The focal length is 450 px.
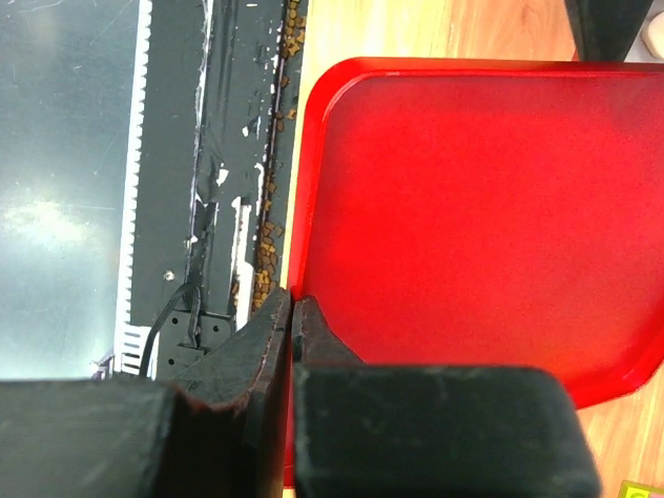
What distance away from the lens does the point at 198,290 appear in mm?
405

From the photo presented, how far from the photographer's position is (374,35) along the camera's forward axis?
1.208ft

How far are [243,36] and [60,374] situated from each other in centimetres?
37.2

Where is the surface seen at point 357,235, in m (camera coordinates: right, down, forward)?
(0.008, -0.004, 0.147)

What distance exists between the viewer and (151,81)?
39.1cm

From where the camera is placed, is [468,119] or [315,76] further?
[315,76]

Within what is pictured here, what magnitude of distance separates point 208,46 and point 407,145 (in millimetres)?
314

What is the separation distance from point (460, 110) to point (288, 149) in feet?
0.90

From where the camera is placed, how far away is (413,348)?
190mm

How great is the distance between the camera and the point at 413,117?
12.9 centimetres

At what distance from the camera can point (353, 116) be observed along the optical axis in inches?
4.82

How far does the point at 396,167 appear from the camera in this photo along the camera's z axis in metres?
0.14

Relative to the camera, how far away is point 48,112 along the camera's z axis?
1.332 feet

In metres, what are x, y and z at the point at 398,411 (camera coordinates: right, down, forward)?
(0.005, 0.012, 0.033)

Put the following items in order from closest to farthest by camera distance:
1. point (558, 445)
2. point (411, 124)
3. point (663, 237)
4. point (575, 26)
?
1. point (558, 445)
2. point (411, 124)
3. point (575, 26)
4. point (663, 237)

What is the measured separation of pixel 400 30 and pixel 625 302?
261 millimetres

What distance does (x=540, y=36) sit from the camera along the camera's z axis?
1.165 ft

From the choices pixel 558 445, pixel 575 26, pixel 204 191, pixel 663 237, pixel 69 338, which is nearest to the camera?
pixel 558 445

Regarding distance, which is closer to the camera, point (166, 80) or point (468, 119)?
point (468, 119)

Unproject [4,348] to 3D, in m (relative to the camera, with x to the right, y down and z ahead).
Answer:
(-0.336, 0.102, 0.444)

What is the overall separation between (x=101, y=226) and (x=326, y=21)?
0.27 m

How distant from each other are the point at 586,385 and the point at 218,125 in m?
0.33

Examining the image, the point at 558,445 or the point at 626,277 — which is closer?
the point at 558,445
